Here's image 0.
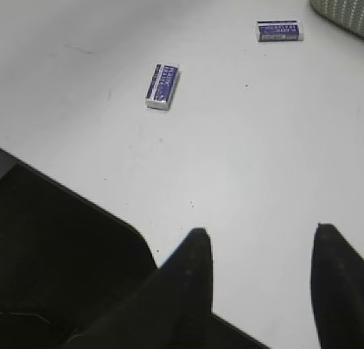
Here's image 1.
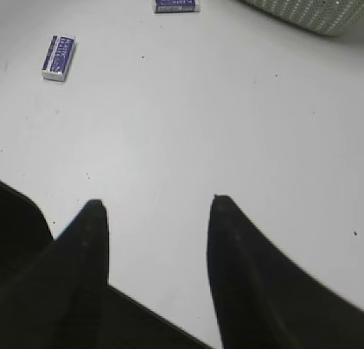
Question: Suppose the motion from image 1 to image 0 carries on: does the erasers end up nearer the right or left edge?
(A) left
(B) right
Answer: (B)

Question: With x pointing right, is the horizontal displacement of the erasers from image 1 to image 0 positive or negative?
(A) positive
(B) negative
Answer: (A)

